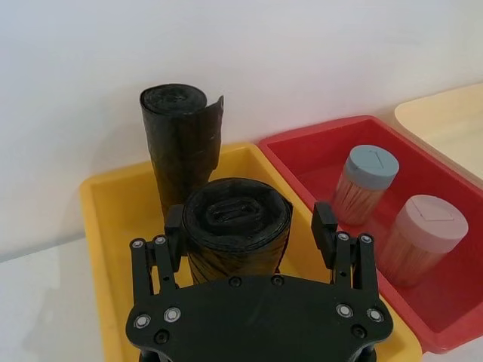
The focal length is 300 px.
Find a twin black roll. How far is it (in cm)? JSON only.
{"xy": [183, 127], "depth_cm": 20.2}
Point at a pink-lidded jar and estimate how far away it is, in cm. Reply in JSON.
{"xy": [430, 226], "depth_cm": 25.2}
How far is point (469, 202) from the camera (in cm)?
31.4
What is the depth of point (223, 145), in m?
0.34
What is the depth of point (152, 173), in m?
0.30
